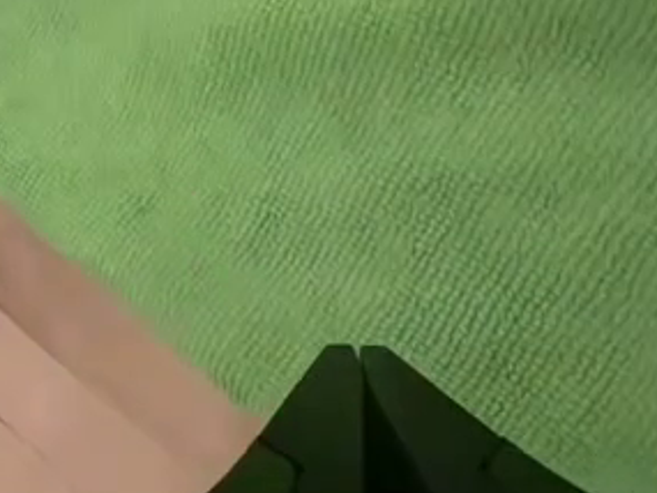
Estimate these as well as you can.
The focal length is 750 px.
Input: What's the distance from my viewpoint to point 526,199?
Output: around 12.7 cm
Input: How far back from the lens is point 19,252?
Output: around 19.5 cm
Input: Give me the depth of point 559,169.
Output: around 12.5 cm
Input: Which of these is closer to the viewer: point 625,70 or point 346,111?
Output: point 625,70
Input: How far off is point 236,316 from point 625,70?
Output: around 8.5 cm
